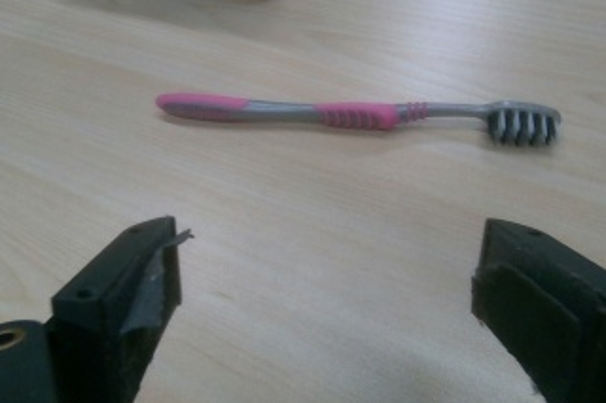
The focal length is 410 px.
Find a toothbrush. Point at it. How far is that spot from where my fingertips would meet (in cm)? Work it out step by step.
Where the fingertips would meet: at (321, 235), depth ≈ 11.2 cm
Toothbrush: at (521, 122), depth ≈ 17.6 cm
Forward = object depth − fingertip depth = 17.6 − 11.2 = 6.4 cm
Right of the fingertips ≈ 9.1 cm
Down from the fingertips ≈ -4.5 cm
Total distance = √(forward² + right² + down²) = √(6.4² + 9.1² + (-4.5)²) = 12.0 cm
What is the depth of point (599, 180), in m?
0.17
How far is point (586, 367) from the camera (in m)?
0.07
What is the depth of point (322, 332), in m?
0.14
